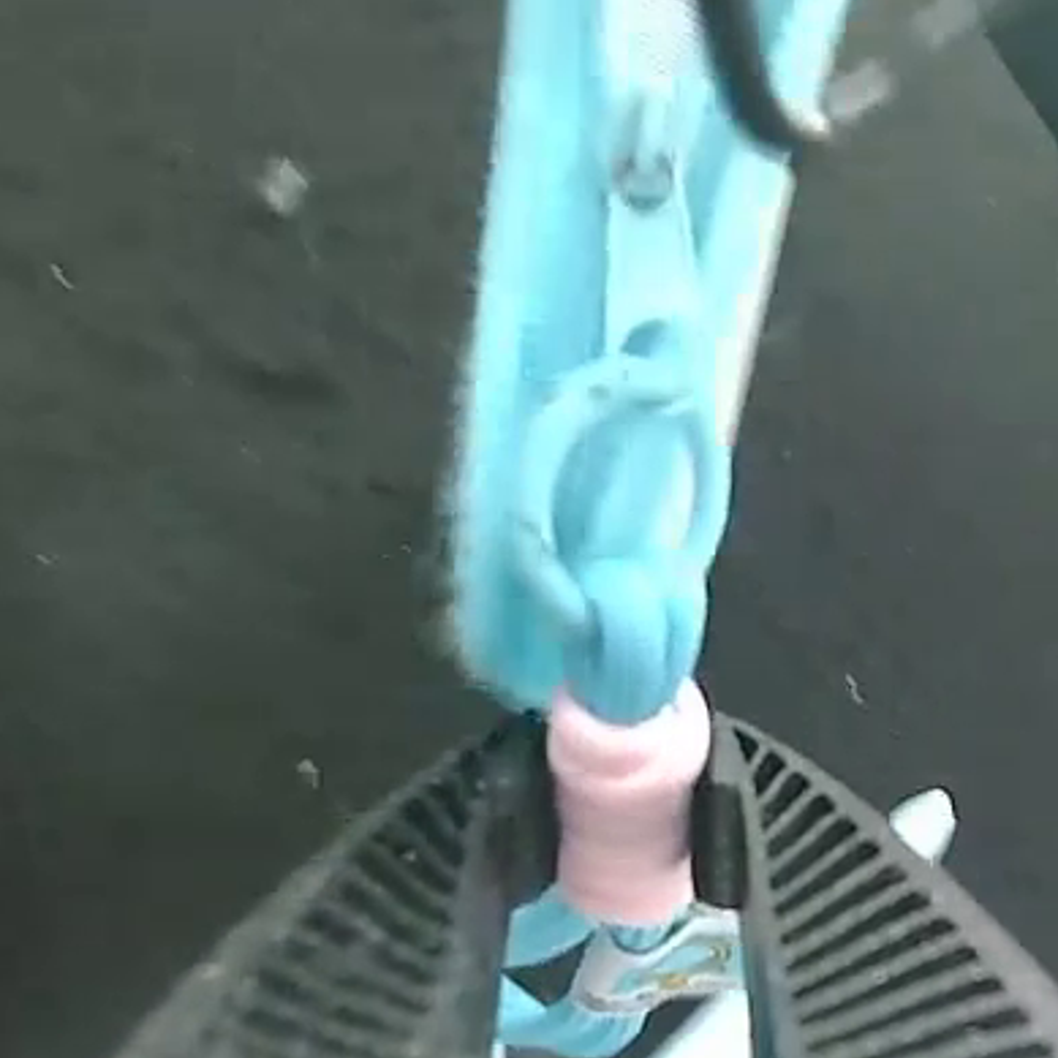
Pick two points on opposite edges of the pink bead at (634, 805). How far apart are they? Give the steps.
Real size ~ 1.3 cm
Endpoints: (559, 812), (689, 801)
Size in pixels = sqrt((689 - 559)**2 + (812 - 801)**2) = 130 px
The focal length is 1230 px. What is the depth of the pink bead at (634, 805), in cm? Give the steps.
Distance = focal length * real size / size in pixels = 1230 * 1.3 / 130 = 12.3 cm
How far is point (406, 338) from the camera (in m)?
0.309
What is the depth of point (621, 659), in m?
0.116
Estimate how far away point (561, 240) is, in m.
0.118
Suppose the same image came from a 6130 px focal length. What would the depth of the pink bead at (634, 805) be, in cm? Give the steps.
Distance = focal length * real size / size in pixels = 6130 * 1.3 / 130 = 61.3 cm
